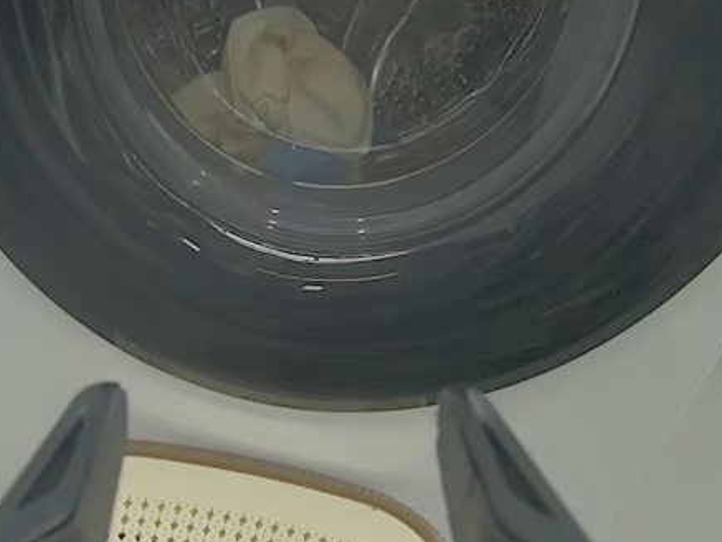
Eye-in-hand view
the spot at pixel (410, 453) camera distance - 57.3 cm.
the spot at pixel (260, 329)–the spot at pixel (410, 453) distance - 15.9 cm.
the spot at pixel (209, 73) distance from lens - 53.0 cm.
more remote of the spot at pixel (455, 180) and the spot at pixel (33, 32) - The spot at pixel (455, 180).
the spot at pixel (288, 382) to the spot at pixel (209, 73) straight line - 21.2 cm.
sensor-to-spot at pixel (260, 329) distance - 48.7 cm.
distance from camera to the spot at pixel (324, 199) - 52.6 cm.
